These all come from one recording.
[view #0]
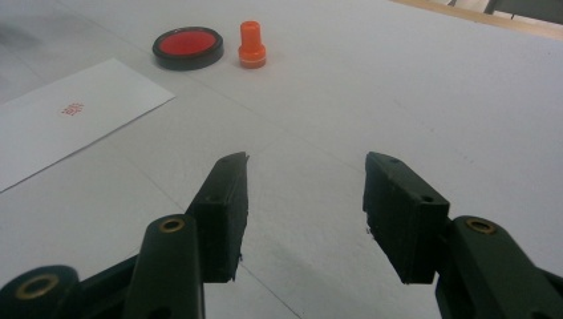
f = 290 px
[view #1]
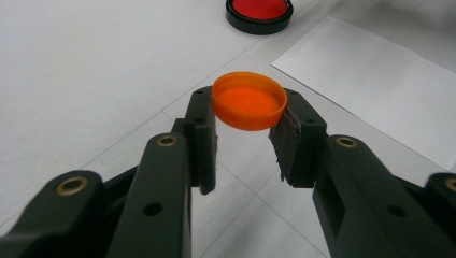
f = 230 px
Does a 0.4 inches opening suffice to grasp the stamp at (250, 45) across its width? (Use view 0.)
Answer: Nope
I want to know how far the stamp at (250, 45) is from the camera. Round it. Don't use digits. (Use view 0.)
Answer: Ten inches
